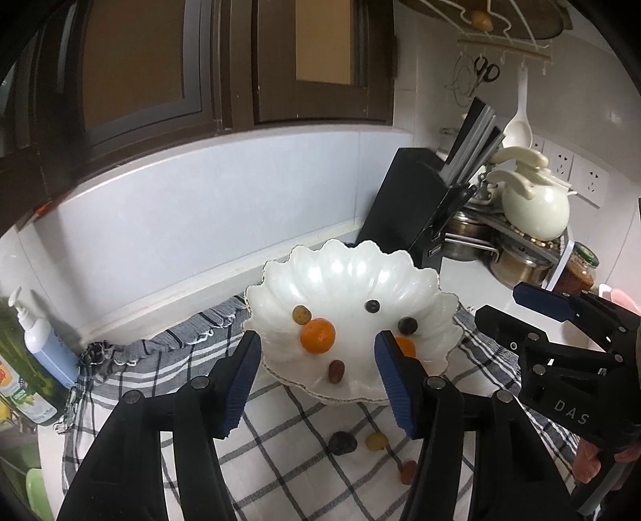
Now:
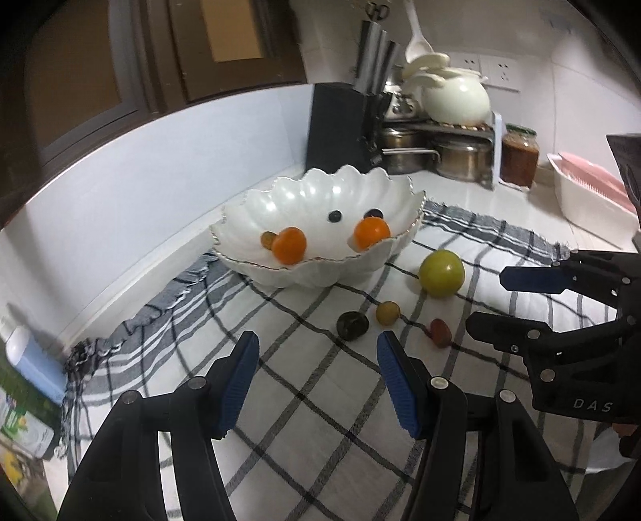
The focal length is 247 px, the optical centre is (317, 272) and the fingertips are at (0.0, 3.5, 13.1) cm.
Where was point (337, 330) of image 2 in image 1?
[329, 443]
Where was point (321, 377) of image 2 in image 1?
[302, 473]
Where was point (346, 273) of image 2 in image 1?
[356, 394]
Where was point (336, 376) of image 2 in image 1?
[314, 477]
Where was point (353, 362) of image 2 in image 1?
[332, 470]
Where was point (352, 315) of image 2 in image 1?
[345, 436]
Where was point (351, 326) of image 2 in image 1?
[341, 445]
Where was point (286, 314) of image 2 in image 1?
[293, 404]
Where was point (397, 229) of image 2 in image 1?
[423, 352]
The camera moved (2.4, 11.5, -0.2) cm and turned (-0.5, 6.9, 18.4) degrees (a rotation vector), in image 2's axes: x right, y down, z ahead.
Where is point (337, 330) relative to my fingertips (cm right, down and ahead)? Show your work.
Match in image 1: (329, 443)
Lens distortion: too large to triangulate
Depth ≈ 21.6 cm
Right of the camera = (x - centre x) · depth / focal length = (337 - 317) · 21.6 / 247 = 1.7 cm
Down from the camera = (y - centre y) · depth / focal length = (330 - 272) · 21.6 / 247 = 5.1 cm
Offset = (right, down, depth) - fingertips = (1.7, 5.1, 21.6) - (0.0, 3.5, 13.1) = (1.7, 1.6, 8.5) cm
Between the fingers? no
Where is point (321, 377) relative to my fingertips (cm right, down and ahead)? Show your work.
Match in image 1: (302, 473)
Lens distortion: too large to triangulate
Depth ≈ 19.5 cm
Right of the camera ≈ 0.4 cm
Down from the camera ≈ 8.8 cm
Offset = (right, down, depth) - fingertips = (0.4, 8.8, 19.5) - (0.0, 3.5, 13.1) = (0.4, 5.3, 6.4) cm
Between the fingers? no
